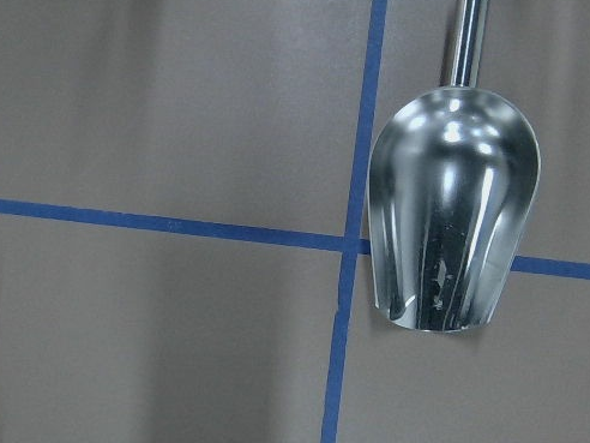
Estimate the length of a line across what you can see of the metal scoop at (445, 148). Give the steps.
Real size ≈ 9.3 cm
Endpoints: (384, 128), (537, 179)
Size in pixels = √((537 − 384)² + (179 − 128)²) = 161 px
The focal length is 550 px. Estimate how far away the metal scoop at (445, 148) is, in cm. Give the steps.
Distance from the camera = focal length × real size / size in pixels = 550 × 9.3 / 161 = 31.8 cm
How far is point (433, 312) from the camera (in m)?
0.342
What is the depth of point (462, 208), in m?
0.328
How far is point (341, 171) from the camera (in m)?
0.371
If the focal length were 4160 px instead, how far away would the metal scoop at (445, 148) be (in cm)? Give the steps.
Distance from the camera = focal length × real size / size in pixels = 4160 × 9.3 / 161 = 240.3 cm
